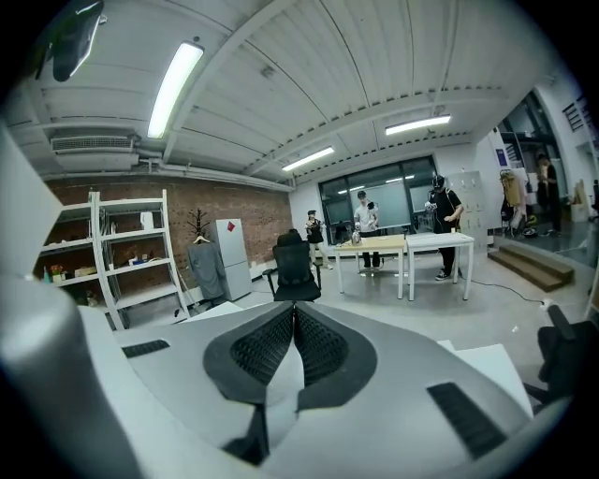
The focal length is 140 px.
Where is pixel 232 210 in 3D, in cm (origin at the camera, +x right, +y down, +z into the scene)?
(-153.2, -56.7, 320.4)

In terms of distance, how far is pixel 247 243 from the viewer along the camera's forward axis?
11.355ft

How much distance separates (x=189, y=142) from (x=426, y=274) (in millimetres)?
4808

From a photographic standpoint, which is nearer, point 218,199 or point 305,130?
point 305,130

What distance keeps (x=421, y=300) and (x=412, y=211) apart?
2841mm

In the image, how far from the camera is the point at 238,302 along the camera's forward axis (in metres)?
2.348

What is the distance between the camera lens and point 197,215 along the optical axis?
6.979ft

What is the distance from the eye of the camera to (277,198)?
4.534 m

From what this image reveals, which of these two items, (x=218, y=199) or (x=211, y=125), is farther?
(x=218, y=199)

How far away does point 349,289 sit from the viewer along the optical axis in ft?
7.381

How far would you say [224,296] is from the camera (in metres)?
2.446

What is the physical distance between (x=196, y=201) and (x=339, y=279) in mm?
3096

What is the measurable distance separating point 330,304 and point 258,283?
1931mm

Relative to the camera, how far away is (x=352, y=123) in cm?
187.6

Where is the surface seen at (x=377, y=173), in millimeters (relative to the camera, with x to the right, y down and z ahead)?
(2377, -1790, 3625)

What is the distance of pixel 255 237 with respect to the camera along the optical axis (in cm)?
366.6

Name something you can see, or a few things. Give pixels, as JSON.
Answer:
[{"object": "brick wall", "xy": [140, 188]}]

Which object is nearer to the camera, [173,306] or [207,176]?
[173,306]
